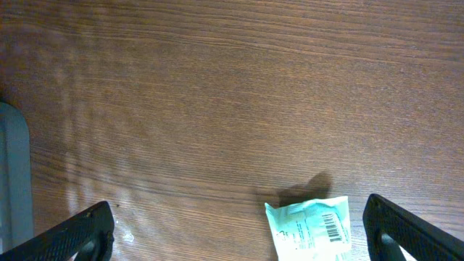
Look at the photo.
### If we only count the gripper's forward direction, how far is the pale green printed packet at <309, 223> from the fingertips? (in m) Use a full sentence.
Along the tool axis, the pale green printed packet at <309, 223> sits beyond the tool tip by 0.085 m.

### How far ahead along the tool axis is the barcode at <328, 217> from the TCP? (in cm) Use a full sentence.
The forward offset of the barcode at <328, 217> from the gripper's fingertips along the gripper's pointing direction is 8.9 cm.

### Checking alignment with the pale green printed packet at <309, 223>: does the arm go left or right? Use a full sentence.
The side of the gripper that the pale green printed packet at <309, 223> is on is the right.

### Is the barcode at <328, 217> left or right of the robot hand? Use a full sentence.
The barcode at <328, 217> is positioned to the gripper's right.

